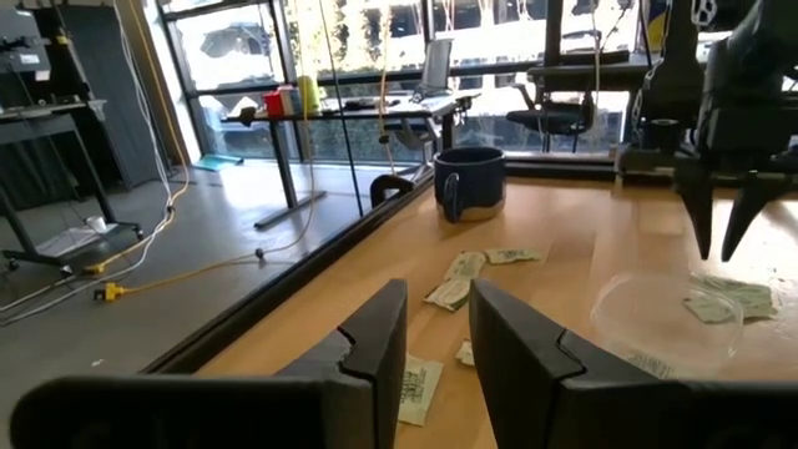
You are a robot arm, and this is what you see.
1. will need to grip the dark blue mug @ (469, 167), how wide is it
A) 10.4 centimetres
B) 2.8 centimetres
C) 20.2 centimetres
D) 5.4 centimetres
A) 10.4 centimetres
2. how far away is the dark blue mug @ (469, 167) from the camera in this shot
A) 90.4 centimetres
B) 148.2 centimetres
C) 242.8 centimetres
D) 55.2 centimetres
D) 55.2 centimetres
